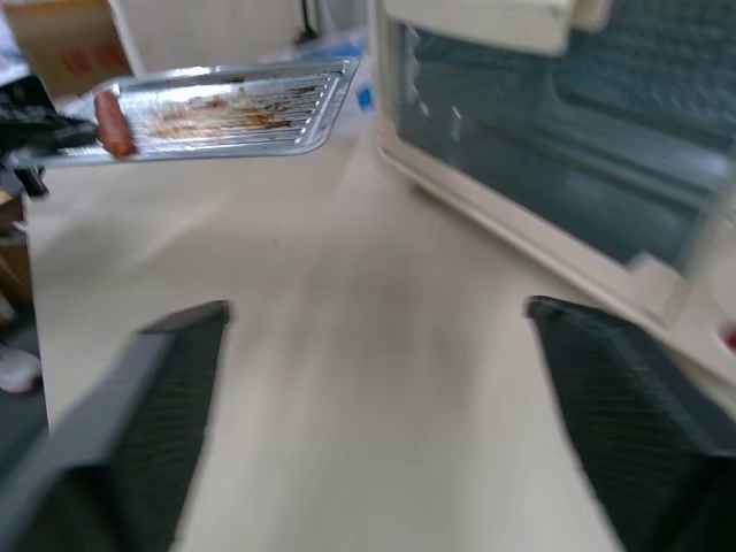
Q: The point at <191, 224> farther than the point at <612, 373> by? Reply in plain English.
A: The gap is 0.331m.
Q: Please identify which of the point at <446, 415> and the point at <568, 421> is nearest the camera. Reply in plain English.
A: The point at <568, 421> is nearer.
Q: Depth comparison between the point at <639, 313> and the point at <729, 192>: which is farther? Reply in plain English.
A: Probably the point at <639, 313>.
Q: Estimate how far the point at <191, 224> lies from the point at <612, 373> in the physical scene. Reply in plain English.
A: Roughly 0.387m.
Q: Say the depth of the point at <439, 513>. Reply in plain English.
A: It's roughly 0.197m from the lens.
